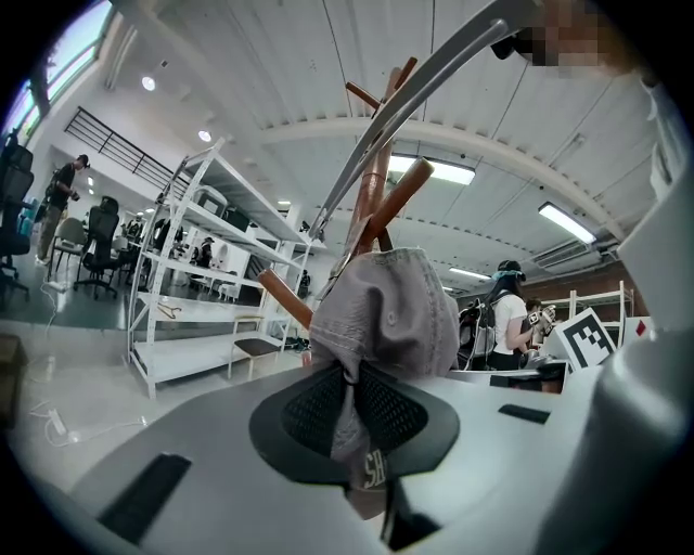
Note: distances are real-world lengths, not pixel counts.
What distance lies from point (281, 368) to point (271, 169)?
296.7 centimetres

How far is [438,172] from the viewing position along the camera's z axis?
1391 millimetres

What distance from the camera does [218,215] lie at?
3.730 ft

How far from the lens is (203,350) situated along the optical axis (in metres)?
1.306

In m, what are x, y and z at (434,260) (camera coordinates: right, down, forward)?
(2.680, -0.526, 4.764)

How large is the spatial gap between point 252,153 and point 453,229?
12.291 ft

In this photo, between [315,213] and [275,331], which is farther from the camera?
[315,213]

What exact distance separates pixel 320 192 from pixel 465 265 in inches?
177.07

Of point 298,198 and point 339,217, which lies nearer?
point 298,198

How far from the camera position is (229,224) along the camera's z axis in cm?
117.4

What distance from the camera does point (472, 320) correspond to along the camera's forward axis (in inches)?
44.76

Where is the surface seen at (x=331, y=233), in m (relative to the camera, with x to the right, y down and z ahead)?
(-0.502, -1.285, 4.670)

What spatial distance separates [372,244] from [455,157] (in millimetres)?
2229

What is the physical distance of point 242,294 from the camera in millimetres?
3868

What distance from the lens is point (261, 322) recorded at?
257.8 cm

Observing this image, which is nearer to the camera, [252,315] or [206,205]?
[206,205]

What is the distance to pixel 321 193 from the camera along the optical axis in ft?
9.632
